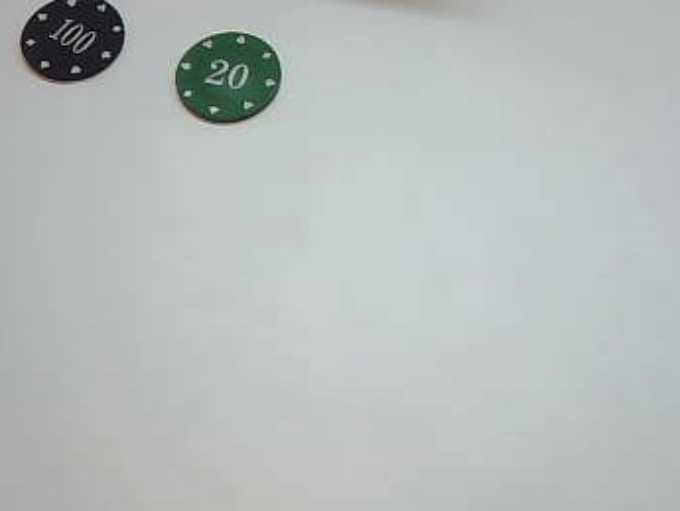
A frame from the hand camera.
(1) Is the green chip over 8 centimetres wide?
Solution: No.
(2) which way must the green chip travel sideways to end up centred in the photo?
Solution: Right.
